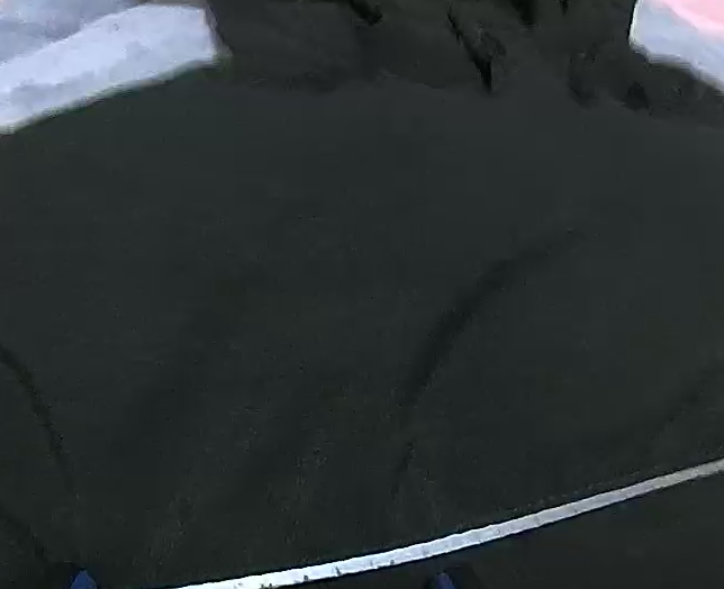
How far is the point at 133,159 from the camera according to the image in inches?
6.83

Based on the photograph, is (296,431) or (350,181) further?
(350,181)

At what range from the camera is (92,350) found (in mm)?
140

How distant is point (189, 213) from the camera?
16.2cm

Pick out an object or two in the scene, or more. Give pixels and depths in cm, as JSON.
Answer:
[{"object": "black hooded jacket", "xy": [342, 328], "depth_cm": 14.9}]

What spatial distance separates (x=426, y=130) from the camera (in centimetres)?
17.8

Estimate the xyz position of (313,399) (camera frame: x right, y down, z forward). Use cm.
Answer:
(-1.0, 2.1, 14.0)

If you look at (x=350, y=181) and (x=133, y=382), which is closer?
(x=133, y=382)

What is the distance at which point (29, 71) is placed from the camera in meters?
0.278

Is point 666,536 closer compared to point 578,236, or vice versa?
point 666,536

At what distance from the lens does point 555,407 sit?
5.76 inches

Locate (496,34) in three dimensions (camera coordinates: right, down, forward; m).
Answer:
(0.060, -0.113, 0.283)

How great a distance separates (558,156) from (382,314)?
2.74 inches

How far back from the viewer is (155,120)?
18.2 cm

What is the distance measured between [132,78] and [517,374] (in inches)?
8.30

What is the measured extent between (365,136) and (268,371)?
0.226 ft

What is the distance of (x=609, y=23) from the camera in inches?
11.53

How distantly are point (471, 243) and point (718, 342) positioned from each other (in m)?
0.070
